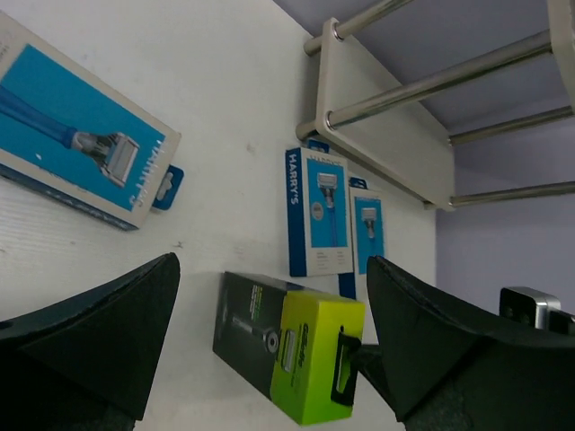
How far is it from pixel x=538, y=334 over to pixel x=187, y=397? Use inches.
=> Close to 15.7 inches.
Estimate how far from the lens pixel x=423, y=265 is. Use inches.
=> It's 33.0 inches away.
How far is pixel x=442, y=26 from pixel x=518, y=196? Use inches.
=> 15.2 inches
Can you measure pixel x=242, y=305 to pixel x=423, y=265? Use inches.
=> Somewhere around 23.4 inches.
